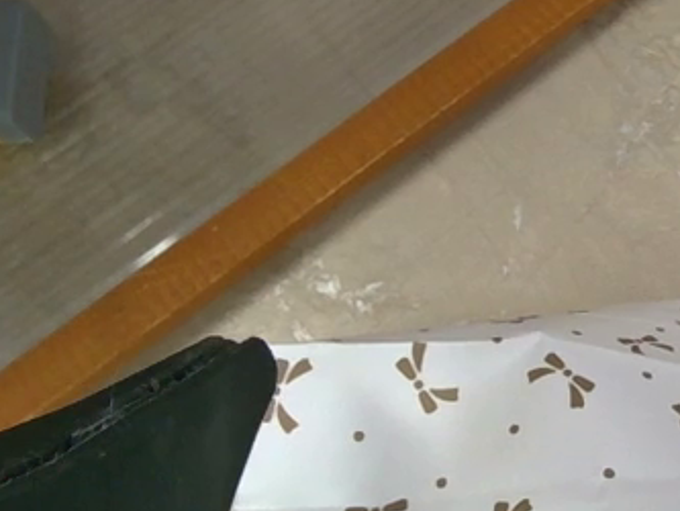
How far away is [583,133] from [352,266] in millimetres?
96

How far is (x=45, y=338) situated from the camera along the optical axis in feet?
0.98

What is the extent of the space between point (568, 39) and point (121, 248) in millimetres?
175

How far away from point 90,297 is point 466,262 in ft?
0.41

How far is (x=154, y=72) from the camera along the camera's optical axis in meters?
0.34

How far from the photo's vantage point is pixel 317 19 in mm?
336

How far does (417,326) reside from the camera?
0.30 m

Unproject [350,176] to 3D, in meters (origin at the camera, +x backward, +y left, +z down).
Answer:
(-0.294, -0.005, -0.026)

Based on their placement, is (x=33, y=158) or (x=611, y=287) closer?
(x=611, y=287)

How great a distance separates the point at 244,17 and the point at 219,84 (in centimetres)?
2.8

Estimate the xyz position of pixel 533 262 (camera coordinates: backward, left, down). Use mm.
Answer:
(-303, -68, 3)

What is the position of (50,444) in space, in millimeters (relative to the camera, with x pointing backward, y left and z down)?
(-105, 30, 20)

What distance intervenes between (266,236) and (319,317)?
3.6cm

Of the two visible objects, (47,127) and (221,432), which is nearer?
(221,432)

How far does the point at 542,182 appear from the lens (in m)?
0.31

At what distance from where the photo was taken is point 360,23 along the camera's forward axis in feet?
1.09

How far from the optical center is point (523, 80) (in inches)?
12.59

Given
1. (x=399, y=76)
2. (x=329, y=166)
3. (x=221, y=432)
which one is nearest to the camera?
(x=221, y=432)

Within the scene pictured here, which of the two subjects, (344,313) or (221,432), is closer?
(221,432)

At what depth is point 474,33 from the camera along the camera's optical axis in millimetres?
301

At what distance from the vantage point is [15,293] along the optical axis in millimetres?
326

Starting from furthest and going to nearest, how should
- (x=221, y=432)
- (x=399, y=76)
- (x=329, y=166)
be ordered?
(x=399, y=76), (x=329, y=166), (x=221, y=432)

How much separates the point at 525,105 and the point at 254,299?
0.387 feet
